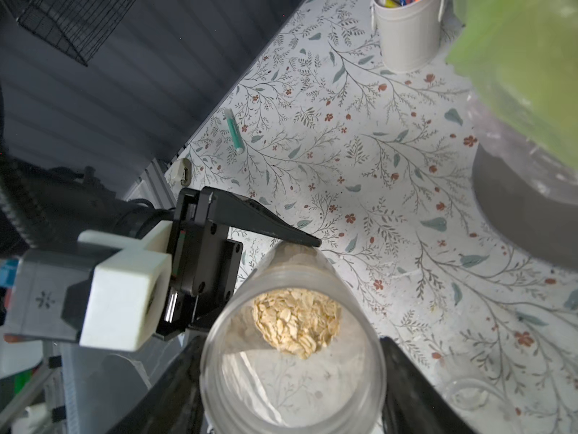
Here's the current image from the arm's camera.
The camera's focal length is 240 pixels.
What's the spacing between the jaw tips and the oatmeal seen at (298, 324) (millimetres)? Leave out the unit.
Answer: 46
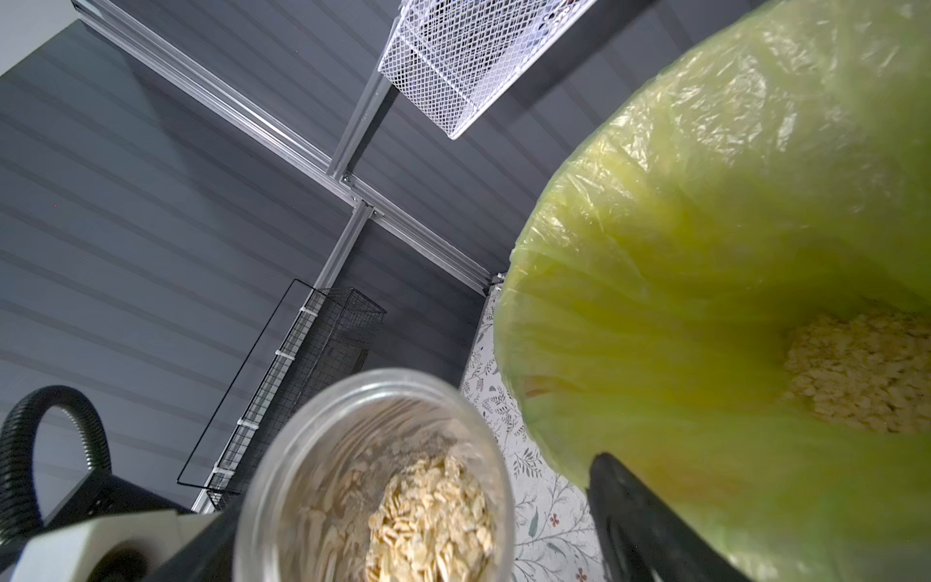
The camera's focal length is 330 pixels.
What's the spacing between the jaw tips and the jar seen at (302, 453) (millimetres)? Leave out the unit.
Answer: 45
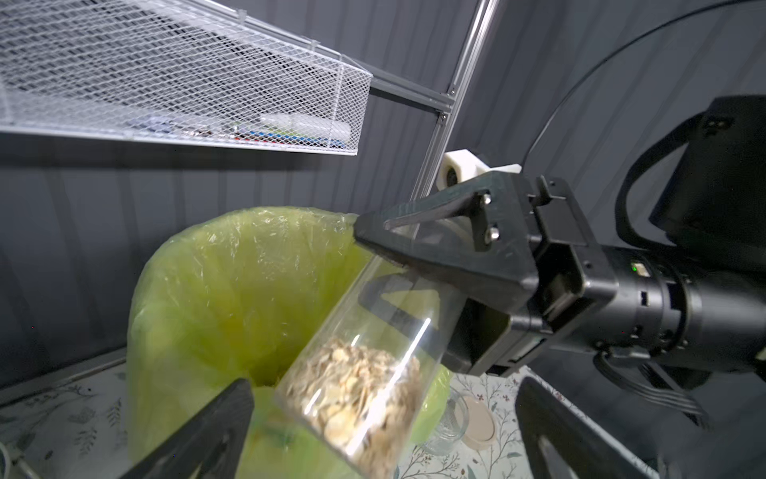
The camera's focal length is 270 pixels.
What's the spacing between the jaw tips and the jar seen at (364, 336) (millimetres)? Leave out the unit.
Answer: 19
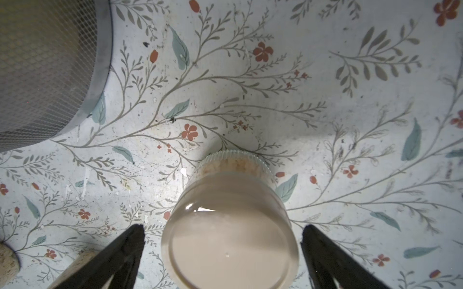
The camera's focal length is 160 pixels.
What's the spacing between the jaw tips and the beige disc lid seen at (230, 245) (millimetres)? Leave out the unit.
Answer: 7
